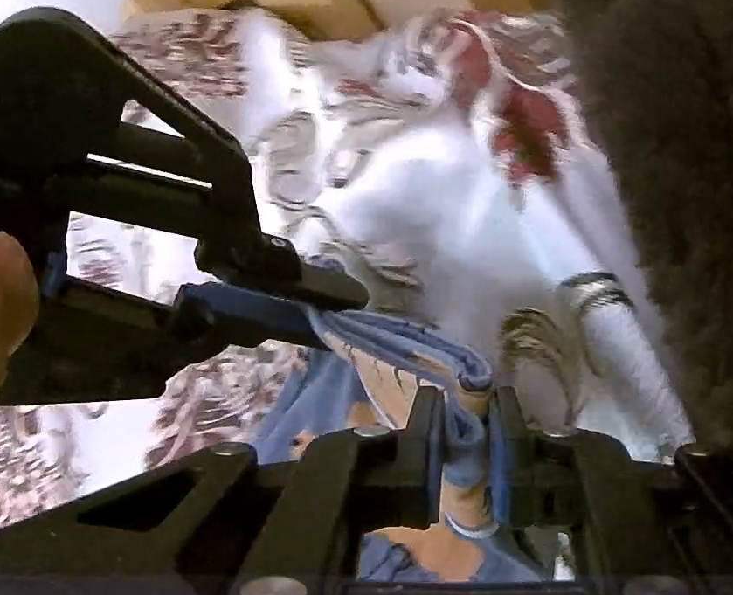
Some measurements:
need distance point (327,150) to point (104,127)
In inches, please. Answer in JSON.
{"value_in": 7}
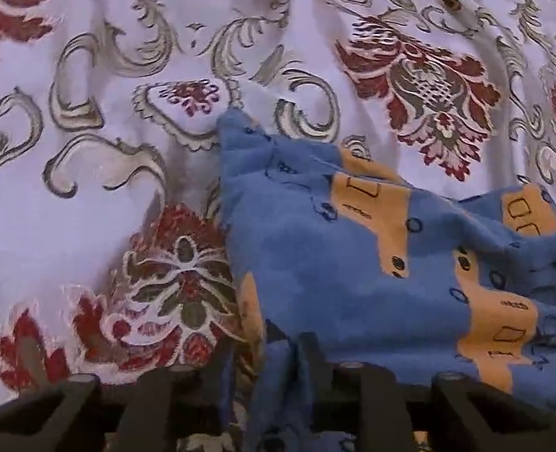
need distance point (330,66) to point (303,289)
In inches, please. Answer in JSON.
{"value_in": 8}
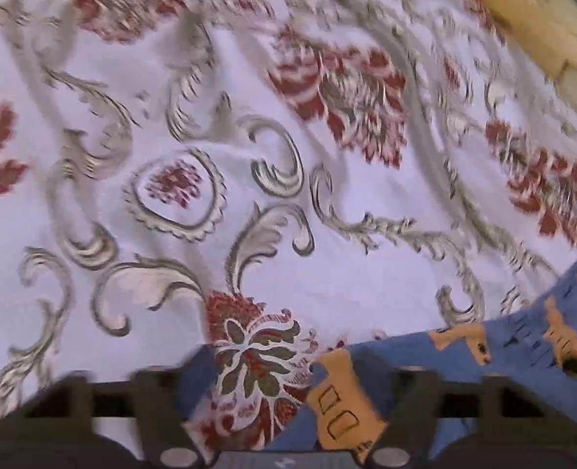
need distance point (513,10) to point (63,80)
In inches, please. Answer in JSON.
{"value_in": 27}
